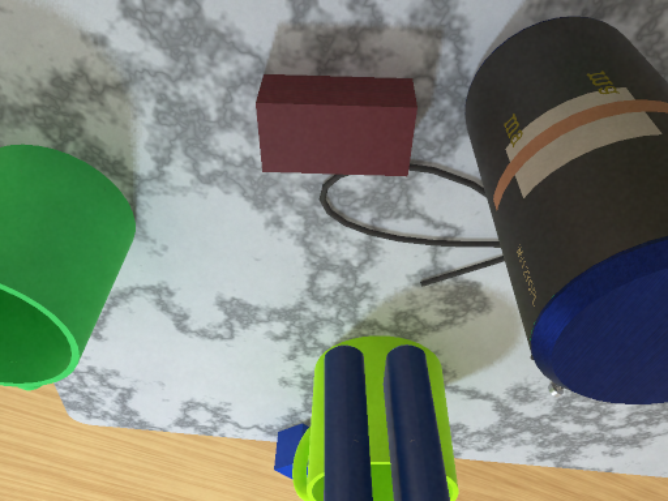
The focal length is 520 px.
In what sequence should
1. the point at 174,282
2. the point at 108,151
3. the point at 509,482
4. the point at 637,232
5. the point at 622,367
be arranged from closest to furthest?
the point at 637,232 < the point at 622,367 < the point at 108,151 < the point at 174,282 < the point at 509,482

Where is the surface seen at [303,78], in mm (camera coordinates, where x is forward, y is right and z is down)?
(207, -12, -68)

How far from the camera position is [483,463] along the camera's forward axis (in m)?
0.458

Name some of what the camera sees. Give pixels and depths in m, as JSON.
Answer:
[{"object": "can", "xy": [579, 201], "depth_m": 0.126}, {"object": "mug", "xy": [55, 260], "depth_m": 0.207}, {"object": "bolt", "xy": [556, 389], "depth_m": 0.354}, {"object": "block", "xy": [335, 124], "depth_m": 0.198}]

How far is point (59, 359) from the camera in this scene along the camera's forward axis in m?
0.238

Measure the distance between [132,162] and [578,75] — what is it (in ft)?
0.616

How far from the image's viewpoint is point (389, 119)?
19.5 cm

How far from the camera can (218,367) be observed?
0.359 m

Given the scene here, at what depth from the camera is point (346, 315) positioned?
0.315m

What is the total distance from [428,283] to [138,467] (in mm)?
358

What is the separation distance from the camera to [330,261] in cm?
28.3

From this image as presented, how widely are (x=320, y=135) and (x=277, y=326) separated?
0.158 m

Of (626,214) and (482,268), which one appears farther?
(482,268)

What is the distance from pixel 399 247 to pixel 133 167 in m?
0.137

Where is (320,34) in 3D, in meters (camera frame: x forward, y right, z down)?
(0.197, -0.005, -0.082)

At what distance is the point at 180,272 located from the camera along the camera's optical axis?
293mm

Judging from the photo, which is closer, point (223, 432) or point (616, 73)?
point (616, 73)

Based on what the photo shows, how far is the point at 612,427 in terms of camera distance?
40.1 cm
